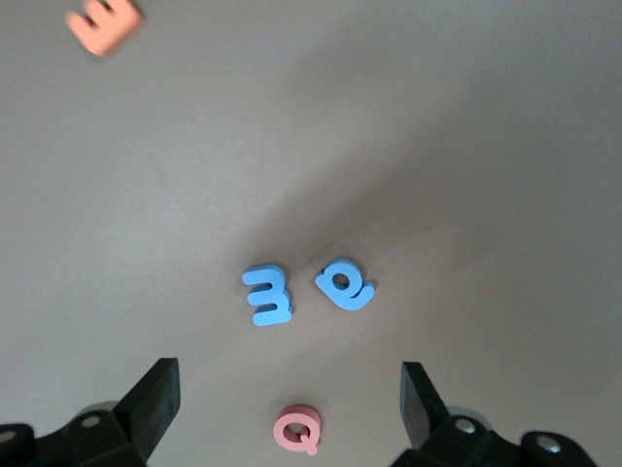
the blue letter at pixel (270, 296) approach depth from fingertips (m) = 0.066
left-right and up-down from the gripper's centerline to the blue letter at pixel (270, 296) (m) = 0.016 left / 0.021 up
the orange letter at pixel (113, 21) distance along gripper axis (m) = 0.039
tool-frame planar fingertip move to the orange letter at pixel (113, 21) (m) = 0.091 left / 0.168 up
